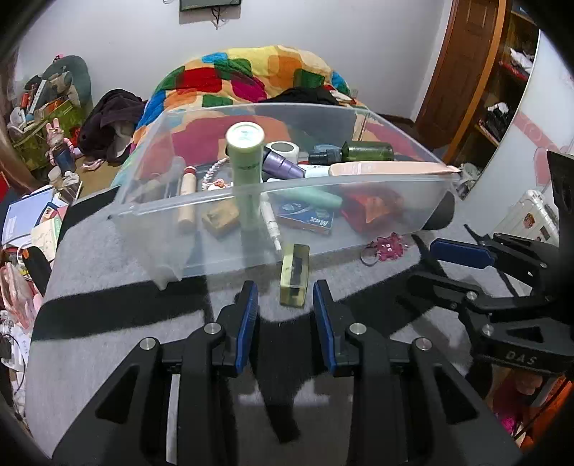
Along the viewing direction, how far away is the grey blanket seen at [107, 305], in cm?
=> Close to 11.7 cm.
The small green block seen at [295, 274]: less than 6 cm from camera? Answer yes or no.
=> No
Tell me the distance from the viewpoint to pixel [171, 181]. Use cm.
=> I'd estimate 19.6 cm.
